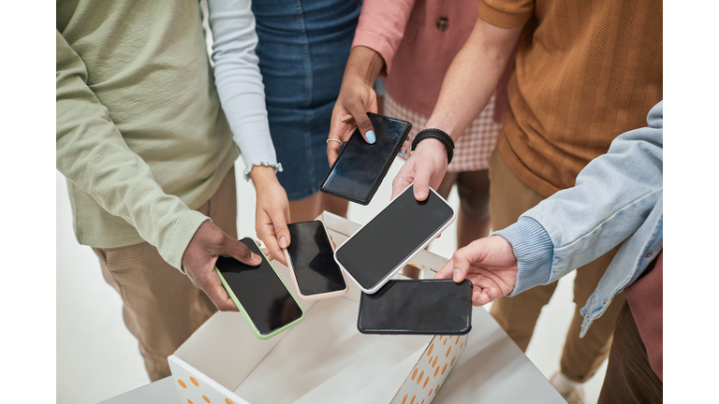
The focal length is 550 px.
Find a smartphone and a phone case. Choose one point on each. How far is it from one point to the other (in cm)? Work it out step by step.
Smartphone: pixel (393, 238), depth ≈ 65.1 cm
Phone case: pixel (403, 262), depth ≈ 62.9 cm
Difference across the image ≈ 2.7 cm
Depth difference = 65.1 - 62.9 = 2.2 cm
Straight-line distance = √(difference across the image² + depth difference²) = √(2.7² + 2.2²) = 3.5 cm
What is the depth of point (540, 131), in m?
0.704
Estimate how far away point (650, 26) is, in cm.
57.9
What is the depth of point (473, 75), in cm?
76.2
